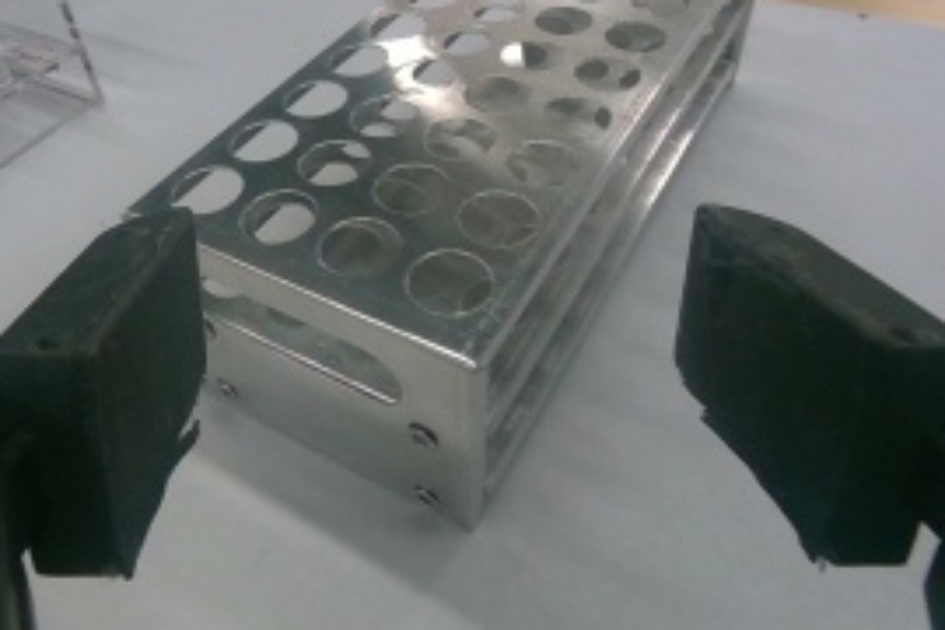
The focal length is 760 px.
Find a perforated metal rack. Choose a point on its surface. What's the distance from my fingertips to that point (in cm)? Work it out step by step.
Where the fingertips would meet: pixel (447, 310), depth ≈ 11.2 cm
Perforated metal rack: pixel (470, 180), depth ≈ 18.8 cm
Forward = object depth − fingertip depth = 18.8 − 11.2 = 7.6 cm
Right of the fingertips ≈ 1.2 cm
Down from the fingertips ≈ -2.8 cm
Distance = √(forward² + right² + down²) = √(7.6² + 1.2² + (-2.8)²) = 8.2 cm
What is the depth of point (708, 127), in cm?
31.5
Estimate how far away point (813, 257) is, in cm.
8.4
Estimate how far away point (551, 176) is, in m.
0.187
